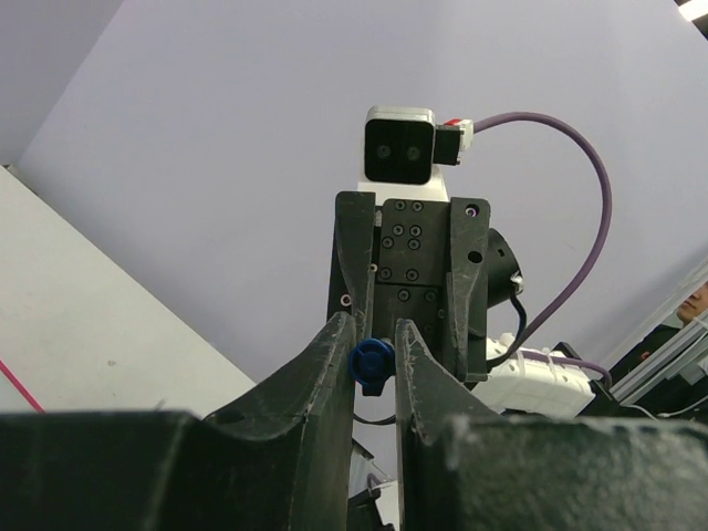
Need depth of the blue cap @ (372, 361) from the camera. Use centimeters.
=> 12.8cm
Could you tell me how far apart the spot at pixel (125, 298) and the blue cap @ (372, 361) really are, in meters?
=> 0.757m
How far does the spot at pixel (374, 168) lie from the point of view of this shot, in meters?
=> 0.295m
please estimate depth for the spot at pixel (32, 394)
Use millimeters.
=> 563mm
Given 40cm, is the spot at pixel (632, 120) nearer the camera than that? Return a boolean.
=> false
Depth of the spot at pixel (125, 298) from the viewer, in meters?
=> 0.789m
